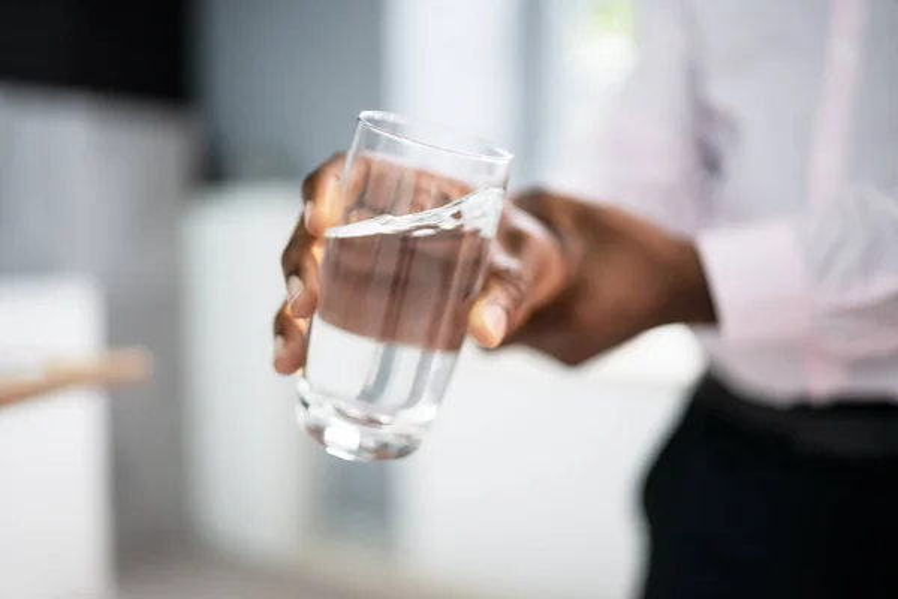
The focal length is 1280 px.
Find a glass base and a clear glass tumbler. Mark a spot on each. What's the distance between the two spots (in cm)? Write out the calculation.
Glass base: at (350, 432), depth ≈ 52.8 cm
Clear glass tumbler: at (397, 283), depth ≈ 50.6 cm
Difference in the image plane ≈ 6.4 cm
Depth difference = 52.8 - 50.6 = 2.2 cm
Total distance = √(difference in the image plane² + depth difference²) = √(6.4² + 2.2²) = 6.8 cm
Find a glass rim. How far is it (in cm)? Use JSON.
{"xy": [398, 119], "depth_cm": 52.7}
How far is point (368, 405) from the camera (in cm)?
52.4
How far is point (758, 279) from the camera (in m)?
0.642
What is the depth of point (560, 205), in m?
0.689
